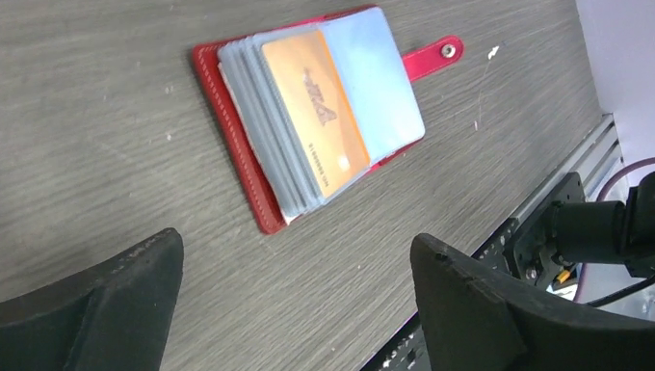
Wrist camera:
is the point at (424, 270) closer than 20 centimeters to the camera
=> yes
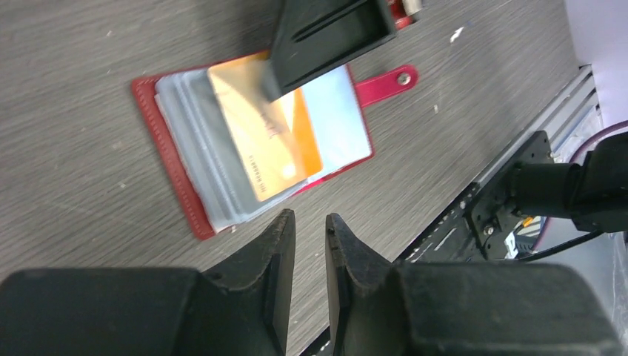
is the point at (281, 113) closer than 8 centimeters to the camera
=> no
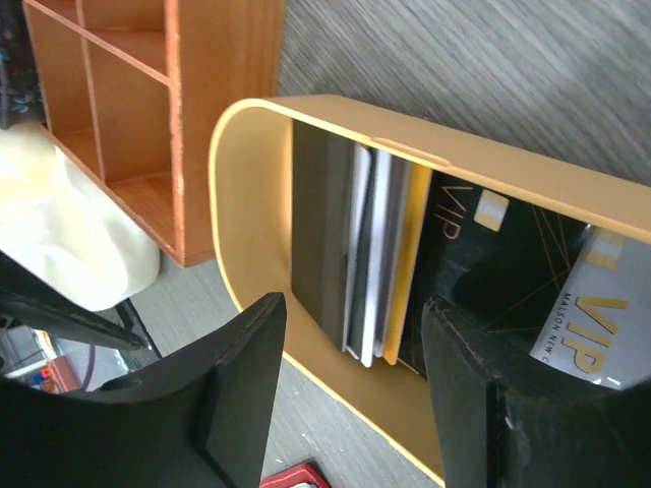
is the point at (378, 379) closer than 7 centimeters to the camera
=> no
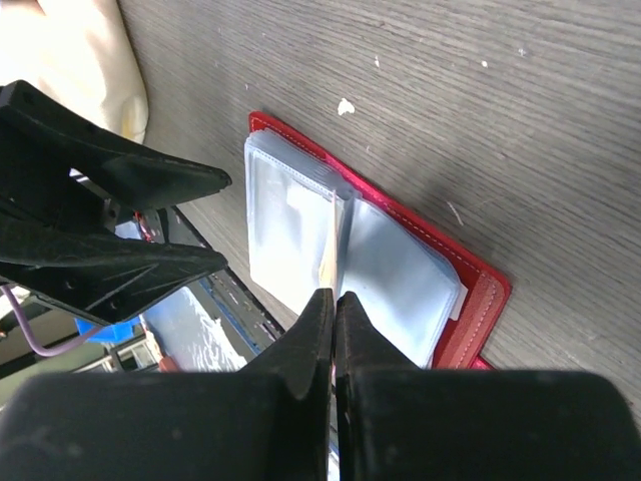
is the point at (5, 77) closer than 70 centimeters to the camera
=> yes
